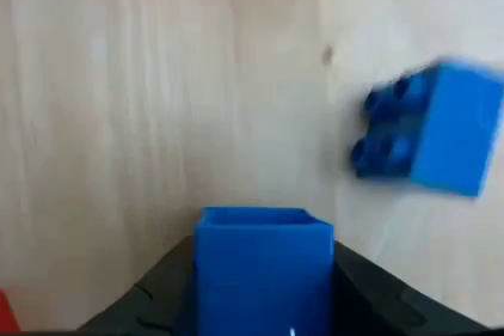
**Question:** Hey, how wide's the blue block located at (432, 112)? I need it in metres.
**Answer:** Something like 0.037 metres.

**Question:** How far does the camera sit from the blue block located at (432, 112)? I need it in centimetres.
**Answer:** Looks like 9.5 centimetres.

